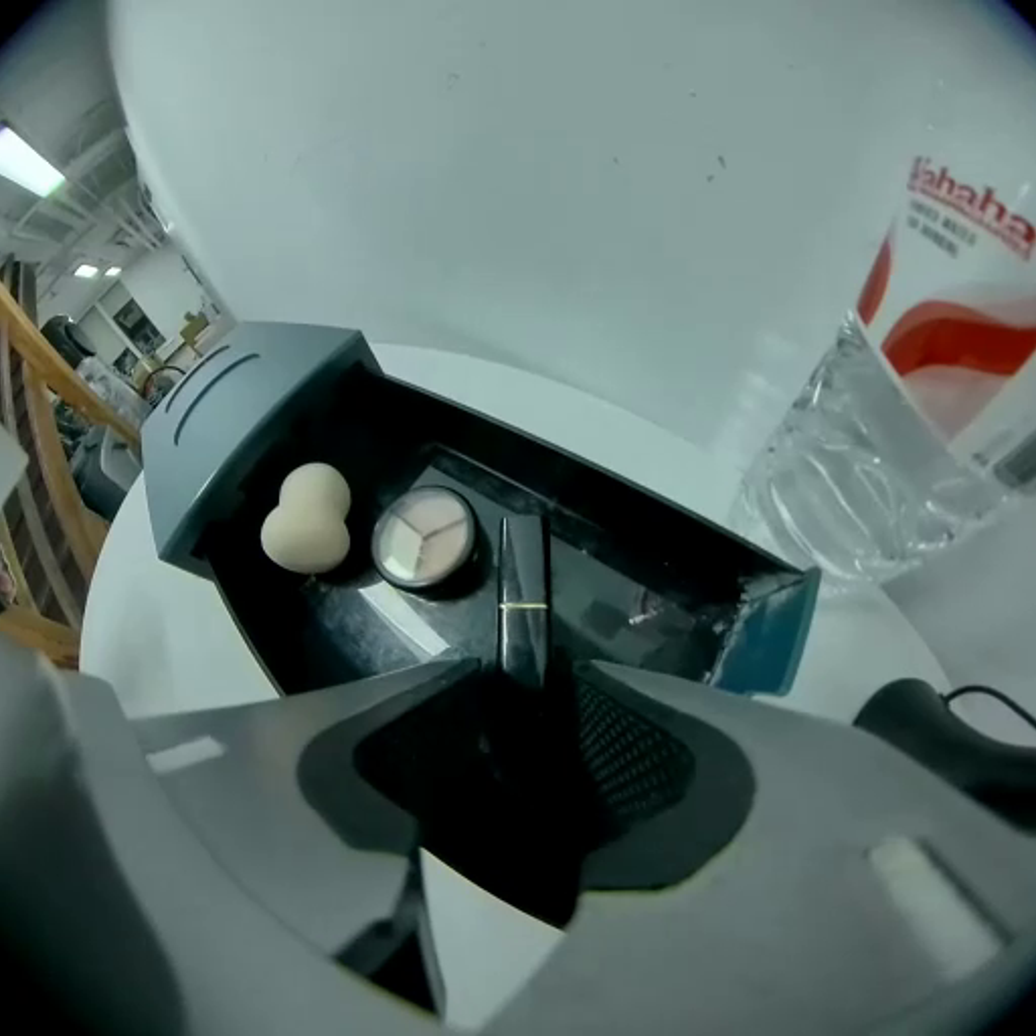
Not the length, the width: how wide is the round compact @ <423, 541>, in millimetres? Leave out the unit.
48

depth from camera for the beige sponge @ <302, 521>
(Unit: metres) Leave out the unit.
0.116

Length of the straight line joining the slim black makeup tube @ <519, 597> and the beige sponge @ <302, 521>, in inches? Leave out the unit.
3.9

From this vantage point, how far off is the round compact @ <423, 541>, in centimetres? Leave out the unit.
12.9

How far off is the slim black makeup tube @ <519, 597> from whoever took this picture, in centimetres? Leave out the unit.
11.3

